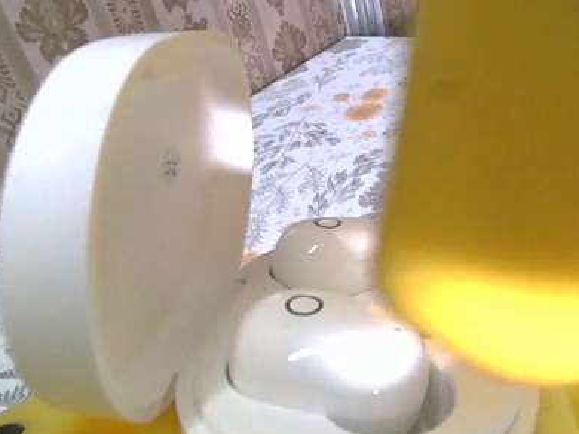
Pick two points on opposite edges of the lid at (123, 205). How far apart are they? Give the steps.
Real size ~ 3.5 cm
Opposite edges: (98, 415), (145, 35)
Apparent size = sqrt((145 - 98)**2 + (415 - 35)**2) = 383 px
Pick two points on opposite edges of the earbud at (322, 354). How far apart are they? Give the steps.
Real size ~ 2.0 cm
Opposite edges: (237, 327), (427, 388)
Apparent size = sqrt((427 - 237)**2 + (388 - 327)**2) = 200 px
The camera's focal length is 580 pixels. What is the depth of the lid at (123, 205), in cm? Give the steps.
Distance = focal length * real size / apparent size = 580 * 3.5 / 383 = 5.3 cm
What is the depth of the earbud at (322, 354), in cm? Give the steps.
Distance = focal length * real size / apparent size = 580 * 2.0 / 200 = 5.8 cm
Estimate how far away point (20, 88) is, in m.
0.506
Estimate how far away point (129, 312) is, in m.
0.053
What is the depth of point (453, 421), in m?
0.052
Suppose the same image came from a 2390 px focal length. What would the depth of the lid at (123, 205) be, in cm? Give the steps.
Distance = focal length * real size / apparent size = 2390 * 3.5 / 383 = 21.8 cm
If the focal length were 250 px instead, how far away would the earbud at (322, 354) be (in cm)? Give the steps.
Distance = focal length * real size / apparent size = 250 * 2.0 / 200 = 2.5 cm
